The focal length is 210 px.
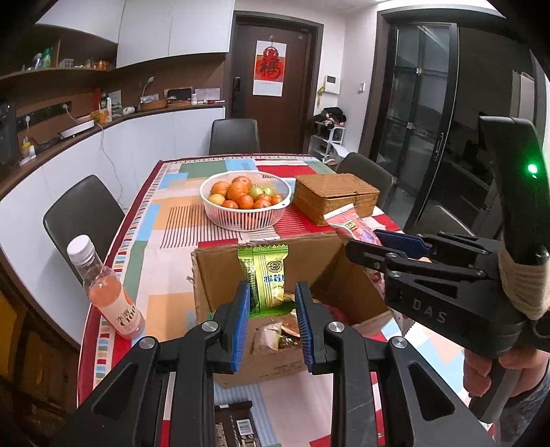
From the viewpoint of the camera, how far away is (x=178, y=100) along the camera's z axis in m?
1.521

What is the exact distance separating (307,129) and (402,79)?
123.5 centimetres

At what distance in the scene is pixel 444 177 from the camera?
1126 millimetres

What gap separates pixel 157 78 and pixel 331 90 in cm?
186.0

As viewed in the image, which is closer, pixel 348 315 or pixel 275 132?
pixel 348 315

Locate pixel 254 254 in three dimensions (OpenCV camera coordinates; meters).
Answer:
(-0.011, 0.012, 0.121)

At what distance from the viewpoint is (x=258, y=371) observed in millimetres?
196

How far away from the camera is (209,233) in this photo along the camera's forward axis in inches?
20.88

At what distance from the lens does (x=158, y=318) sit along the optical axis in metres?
0.323

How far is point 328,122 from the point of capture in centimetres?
192.0

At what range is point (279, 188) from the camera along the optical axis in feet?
2.138

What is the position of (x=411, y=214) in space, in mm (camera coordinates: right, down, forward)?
(1132, -160, 1455)

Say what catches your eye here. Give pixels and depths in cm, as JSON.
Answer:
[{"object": "table", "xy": [165, 220], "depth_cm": 55.9}, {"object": "pink drink bottle", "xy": [106, 289], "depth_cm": 21.9}, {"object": "white fruit basket", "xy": [246, 199], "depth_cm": 52.7}, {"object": "green snack packet", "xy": [265, 274], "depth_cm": 11.9}, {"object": "wicker box", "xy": [335, 197], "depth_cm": 55.6}, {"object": "open cardboard box", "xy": [268, 357], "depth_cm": 16.8}]

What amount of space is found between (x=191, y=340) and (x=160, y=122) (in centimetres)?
198.1

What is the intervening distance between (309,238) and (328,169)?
0.821 metres

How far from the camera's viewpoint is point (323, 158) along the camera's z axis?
2061 millimetres

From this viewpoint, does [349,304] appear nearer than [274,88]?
Yes

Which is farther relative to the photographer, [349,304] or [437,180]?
[437,180]
